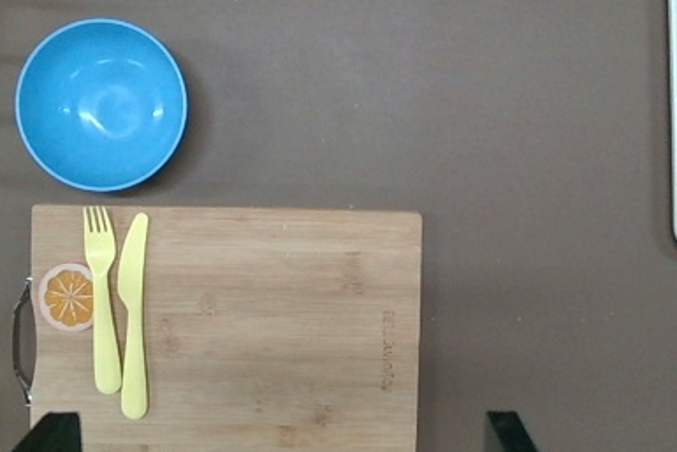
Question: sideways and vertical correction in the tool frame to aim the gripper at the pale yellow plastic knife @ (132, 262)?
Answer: Left 15.5cm and down 5.3cm

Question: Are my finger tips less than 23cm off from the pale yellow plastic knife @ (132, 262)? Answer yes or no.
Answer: No

